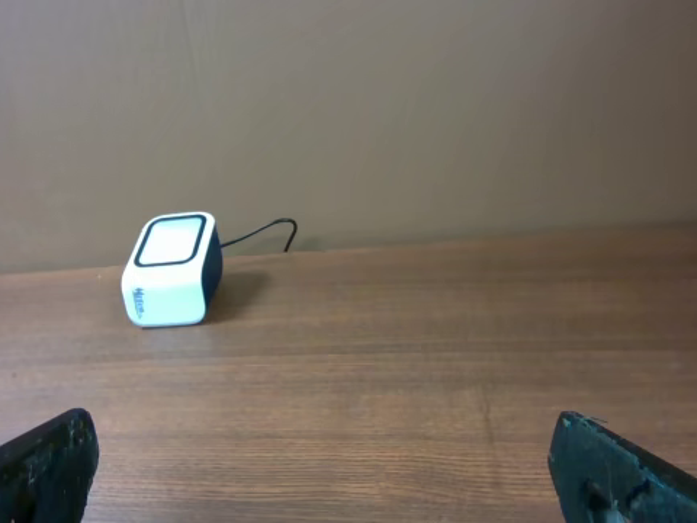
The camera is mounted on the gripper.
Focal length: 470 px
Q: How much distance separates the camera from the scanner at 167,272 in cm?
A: 48 centimeters
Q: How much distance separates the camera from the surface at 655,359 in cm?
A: 38 centimeters
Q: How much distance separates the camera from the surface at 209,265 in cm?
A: 51 centimeters
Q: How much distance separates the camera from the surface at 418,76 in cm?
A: 56 centimeters
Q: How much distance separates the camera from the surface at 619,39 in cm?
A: 53 centimeters
